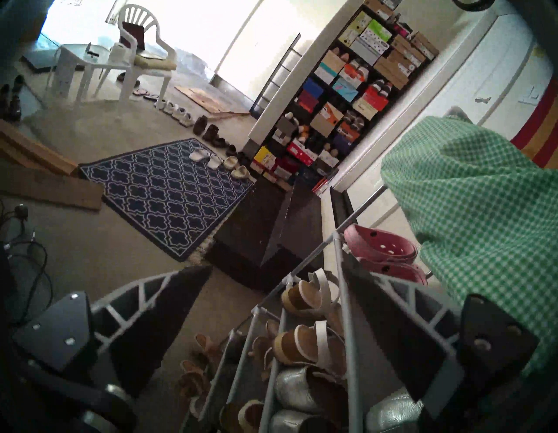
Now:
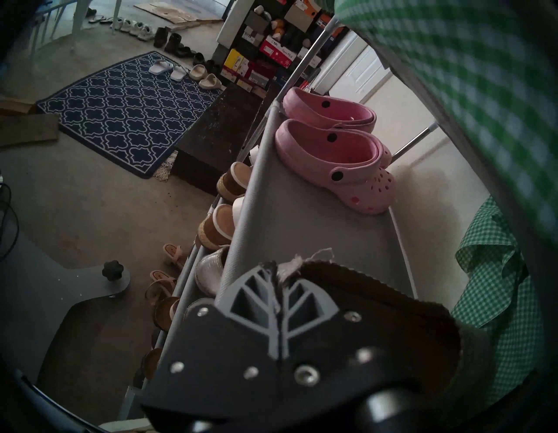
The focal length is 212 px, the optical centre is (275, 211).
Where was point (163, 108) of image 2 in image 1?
[200, 194]
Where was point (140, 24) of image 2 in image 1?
[183, 110]
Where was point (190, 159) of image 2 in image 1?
[227, 250]
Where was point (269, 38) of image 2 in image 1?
[295, 141]
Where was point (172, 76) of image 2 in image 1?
[209, 164]
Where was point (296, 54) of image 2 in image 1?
[318, 155]
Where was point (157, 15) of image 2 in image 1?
[196, 102]
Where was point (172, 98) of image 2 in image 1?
[209, 185]
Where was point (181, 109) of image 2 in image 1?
[216, 196]
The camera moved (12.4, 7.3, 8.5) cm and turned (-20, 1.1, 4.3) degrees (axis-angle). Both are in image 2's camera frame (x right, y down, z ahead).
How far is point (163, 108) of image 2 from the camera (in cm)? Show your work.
Same point in image 1: (200, 194)
Lens distortion: too large to triangulate
Depth by eye ≈ 118.6 cm
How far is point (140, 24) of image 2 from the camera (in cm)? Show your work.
Same point in image 1: (183, 110)
Lens distortion: too large to triangulate
Depth by eye ≈ 147.4 cm
